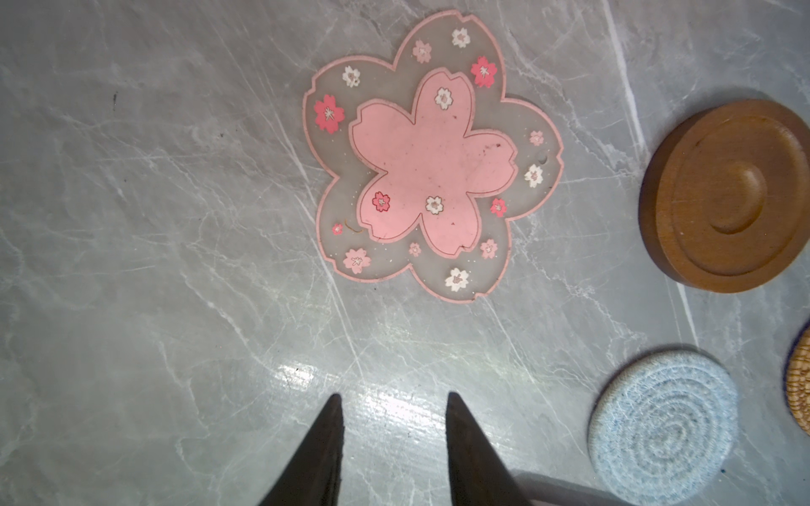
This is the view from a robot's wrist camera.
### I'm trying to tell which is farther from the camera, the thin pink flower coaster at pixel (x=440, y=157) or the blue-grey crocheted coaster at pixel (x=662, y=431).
the blue-grey crocheted coaster

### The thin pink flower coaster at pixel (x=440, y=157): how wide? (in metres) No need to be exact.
0.15 metres

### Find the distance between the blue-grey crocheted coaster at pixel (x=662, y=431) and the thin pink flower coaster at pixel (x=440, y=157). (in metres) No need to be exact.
0.23 metres

